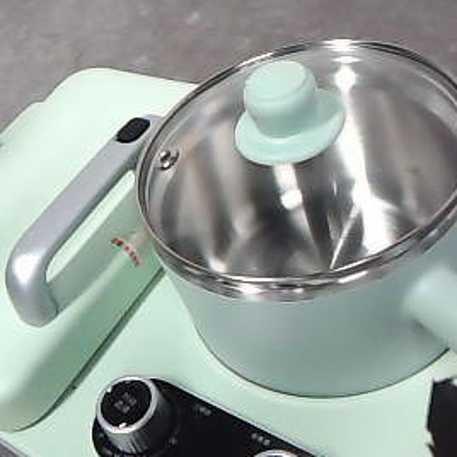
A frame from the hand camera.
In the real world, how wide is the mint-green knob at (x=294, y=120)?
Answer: 4.3 cm
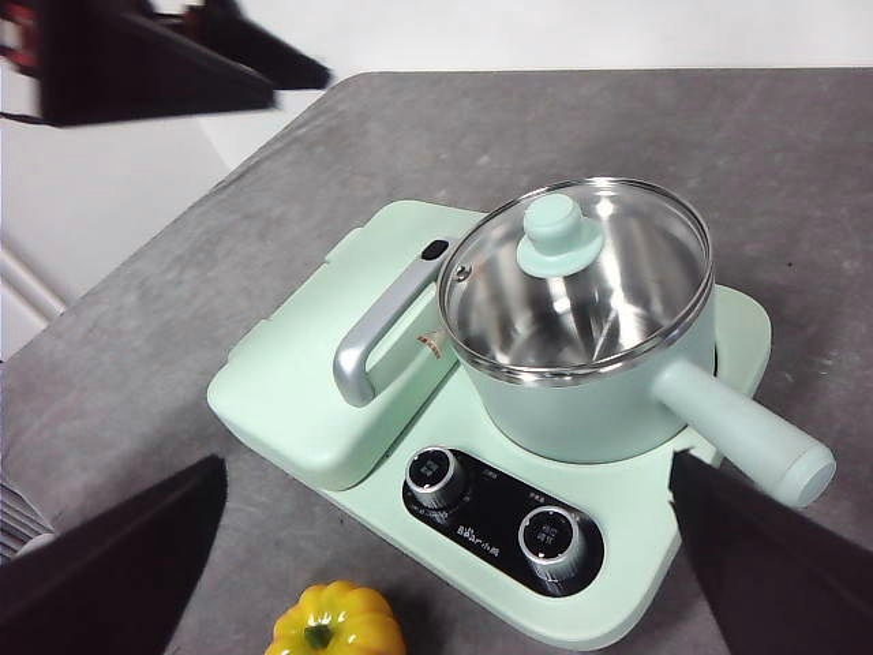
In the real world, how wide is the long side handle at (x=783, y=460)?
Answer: 2.7 cm
